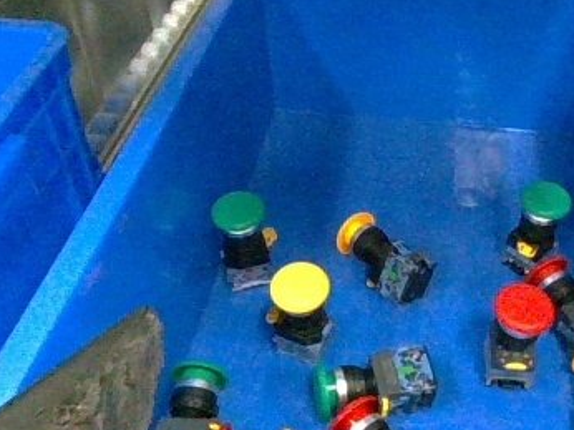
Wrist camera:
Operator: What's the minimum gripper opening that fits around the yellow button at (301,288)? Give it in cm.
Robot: Something like 3.8 centimeters.
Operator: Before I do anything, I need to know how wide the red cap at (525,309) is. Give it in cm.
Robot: Around 3.9 centimeters across.
